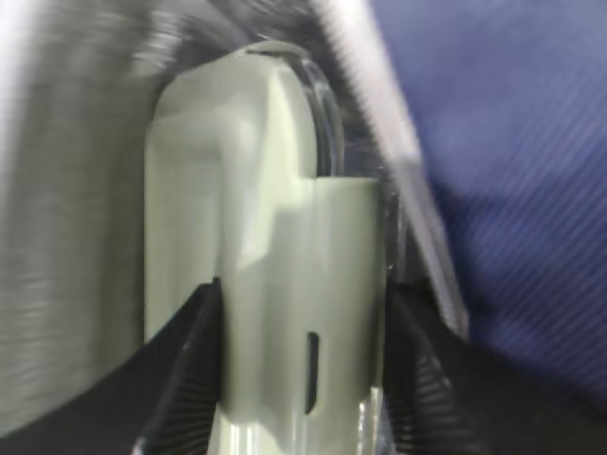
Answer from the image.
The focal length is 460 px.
<question>Tell me the distance between the surface at x=178, y=246 and the surface at x=142, y=353. I need it in millimetres.</question>
<answer>47 mm</answer>
<question>Is the surface at x=188, y=92 nearer to the point the photo was taken from than the surface at x=350, y=433?</question>
<answer>no</answer>
<question>Is the surface at x=494, y=416 nearer the camera than the surface at x=238, y=302, or is it the reverse?</question>
<answer>the surface at x=494, y=416</answer>
<question>what's the real distance the surface at x=350, y=433 to the surface at x=238, y=302
I need it in millimetres.</question>
<answer>36 mm</answer>
<question>Give me the direct distance from the surface at x=296, y=283 to the surface at x=188, y=92. I need it in millimetres.</question>
<answer>61 mm</answer>
<question>Is the surface at x=142, y=353 in excess of 50 mm from the lens?</question>
<answer>yes</answer>
